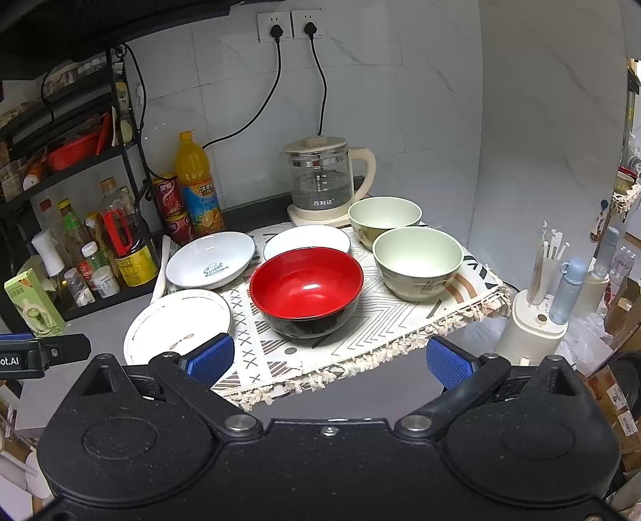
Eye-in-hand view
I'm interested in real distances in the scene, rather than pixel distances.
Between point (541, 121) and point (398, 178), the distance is 54.8 cm.
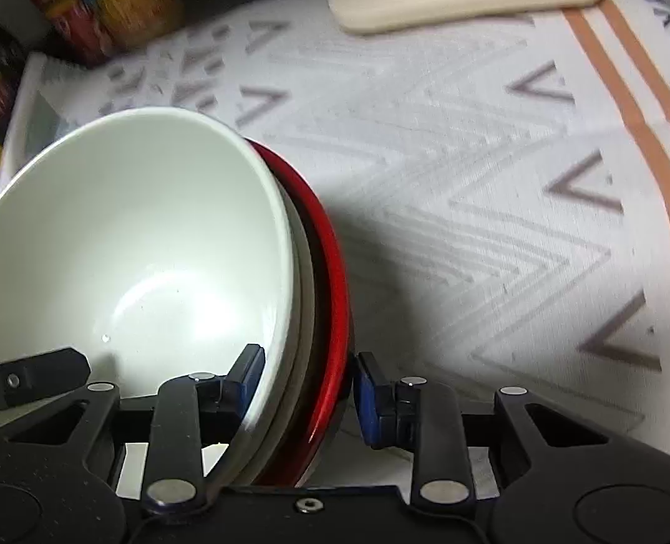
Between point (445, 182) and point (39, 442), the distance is 22.7 cm.
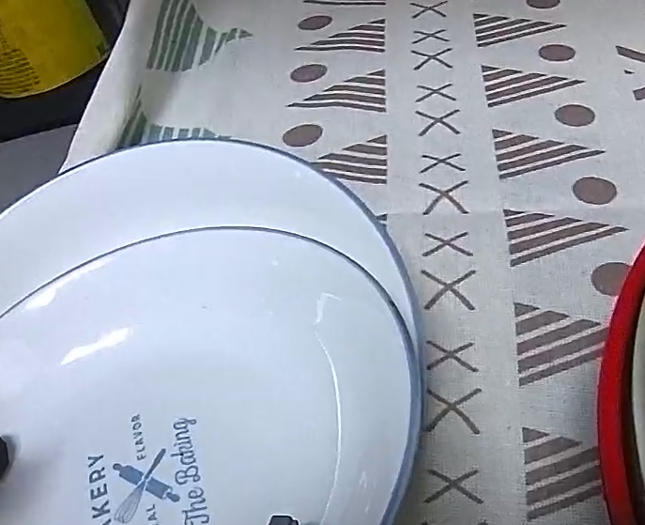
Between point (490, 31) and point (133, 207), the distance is 20.8 cm.
